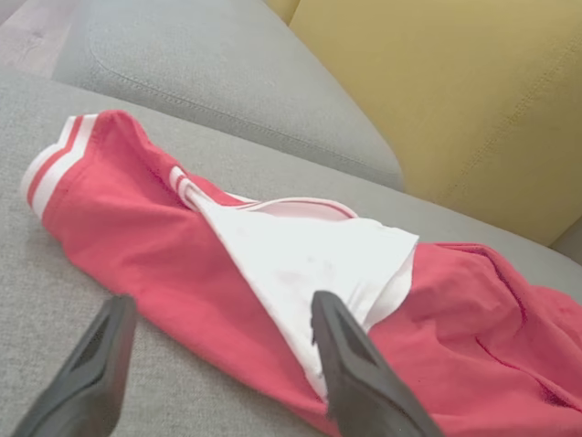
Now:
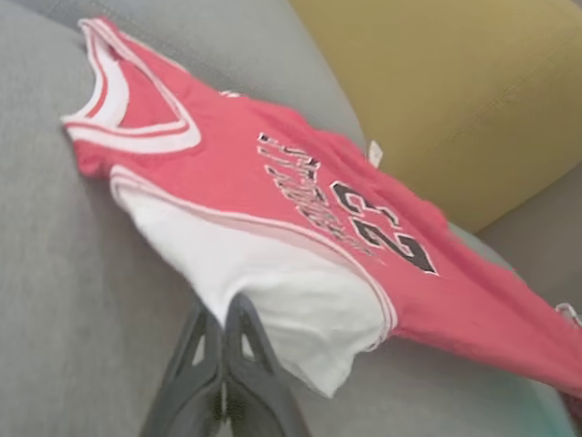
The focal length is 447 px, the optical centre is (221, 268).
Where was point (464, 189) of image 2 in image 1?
[518, 198]
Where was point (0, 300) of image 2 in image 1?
out of view
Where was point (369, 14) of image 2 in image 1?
[394, 53]
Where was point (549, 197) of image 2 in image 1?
out of view
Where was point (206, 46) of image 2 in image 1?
[219, 96]
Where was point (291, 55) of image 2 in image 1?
[312, 97]
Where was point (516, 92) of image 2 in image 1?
[545, 88]
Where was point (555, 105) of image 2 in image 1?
out of view
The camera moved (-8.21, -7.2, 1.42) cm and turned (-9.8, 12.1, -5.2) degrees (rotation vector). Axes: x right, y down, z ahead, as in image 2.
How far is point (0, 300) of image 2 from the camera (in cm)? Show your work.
In image 1: out of view, so can't triangulate
Estimated depth ≈ 15.3 cm
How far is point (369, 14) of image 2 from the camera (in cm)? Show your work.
In image 1: (394, 53)
Lens distortion: small
With the camera's turn undone = (394, 53) rotated by (9.8, -12.1, 5.2) degrees = (326, -19)
Shift in x = 326 - 369 = -43 px
Pixels from centre = 326 - 221 = 105 px
Depth = (focal length · move right - pixels from centre · move ahead) / shift = (447 · (-8.21) - 105 · 1.42) / (-43) = (-3669.87 - 149.1) / (-43) = -3818.97 / (-43) = 88.8 cm
